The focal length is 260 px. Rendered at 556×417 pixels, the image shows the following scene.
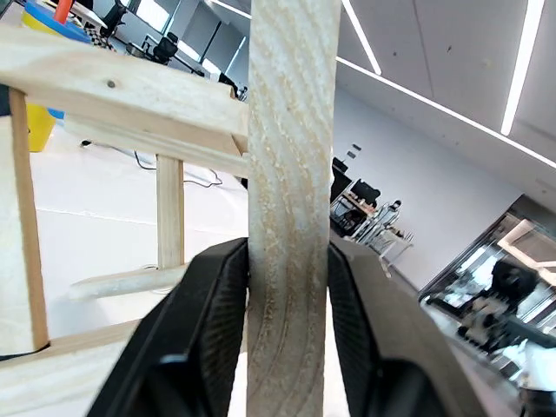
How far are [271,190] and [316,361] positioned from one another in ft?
0.20

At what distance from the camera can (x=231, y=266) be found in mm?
72

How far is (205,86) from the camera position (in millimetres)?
127

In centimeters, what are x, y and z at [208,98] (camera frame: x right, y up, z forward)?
(-3.7, 6.2, 12.7)

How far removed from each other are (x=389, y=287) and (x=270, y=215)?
4.1cm

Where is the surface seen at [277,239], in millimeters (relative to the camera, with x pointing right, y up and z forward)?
(-2, -4, 86)

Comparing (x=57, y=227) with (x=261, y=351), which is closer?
(x=261, y=351)

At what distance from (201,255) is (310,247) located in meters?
0.03

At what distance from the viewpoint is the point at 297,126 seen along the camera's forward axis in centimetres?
8.5

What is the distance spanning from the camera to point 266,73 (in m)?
0.08

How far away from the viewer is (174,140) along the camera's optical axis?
0.16 meters

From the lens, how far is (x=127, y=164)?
621mm

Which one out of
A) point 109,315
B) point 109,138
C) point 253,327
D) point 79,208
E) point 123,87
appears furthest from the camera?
point 79,208

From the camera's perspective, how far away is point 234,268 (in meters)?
0.07

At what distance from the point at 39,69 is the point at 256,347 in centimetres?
15.3

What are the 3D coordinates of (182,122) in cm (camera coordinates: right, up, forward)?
(-5.0, 5.2, 13.2)

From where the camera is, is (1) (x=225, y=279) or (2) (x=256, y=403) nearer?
(1) (x=225, y=279)

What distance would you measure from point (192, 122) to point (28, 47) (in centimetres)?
7.8

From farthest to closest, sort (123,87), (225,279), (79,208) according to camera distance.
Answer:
(79,208)
(123,87)
(225,279)

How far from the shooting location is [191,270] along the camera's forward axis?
0.227 ft

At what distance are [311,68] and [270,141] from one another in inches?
1.07

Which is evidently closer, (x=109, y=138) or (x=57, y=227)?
(x=109, y=138)

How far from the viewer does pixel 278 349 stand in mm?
89
